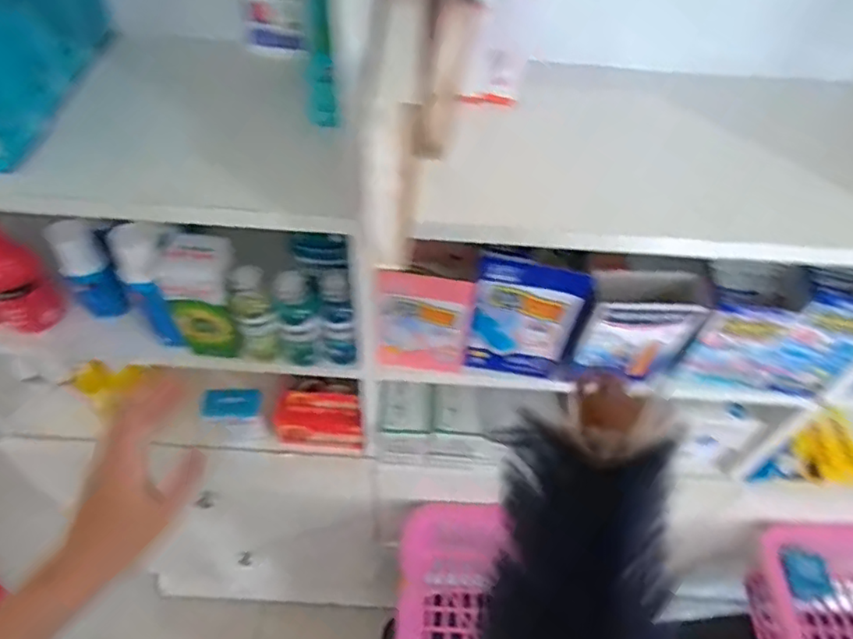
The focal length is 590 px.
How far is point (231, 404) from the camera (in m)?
0.75
